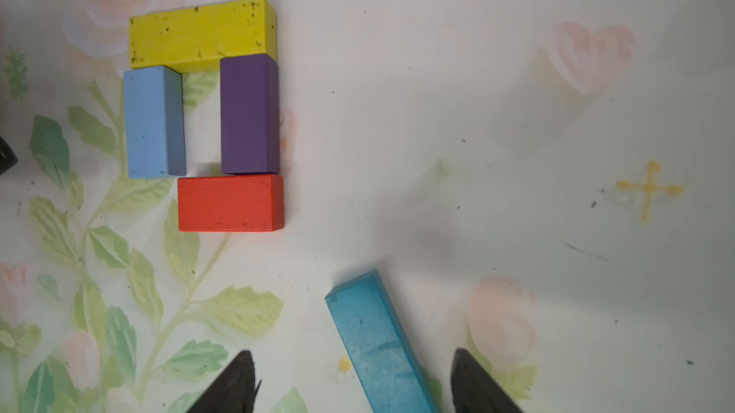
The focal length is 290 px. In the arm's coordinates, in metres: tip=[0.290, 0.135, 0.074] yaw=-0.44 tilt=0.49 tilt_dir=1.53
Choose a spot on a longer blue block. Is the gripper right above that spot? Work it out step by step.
Longer blue block: at (382, 355)
Spot straight below the gripper: (375, 299)
Gap right in the image ≈ 0.005 m
Gap up in the image ≈ -0.027 m
Image right, in the arm's axes = (cos(yaw), sin(yaw)) = (cos(-0.44), sin(-0.44)) = (0.905, -0.426)
Image up, in the arm's axes = (-sin(yaw), cos(yaw)) = (0.426, 0.905)
Move = gap right * image right + gap up * image up = 0.005 * (0.905, -0.426) + (-0.027) * (0.426, 0.905) = (-0.007, -0.027) m
Goal = tip + move = (0.290, 0.135) + (-0.007, -0.027) = (0.283, 0.108) m
Length of the move = sqrt((-0.007)^2 + (-0.027)^2) = 0.028 m
Lined up (within 0.02 m)? 0.028 >= 0.02, so no
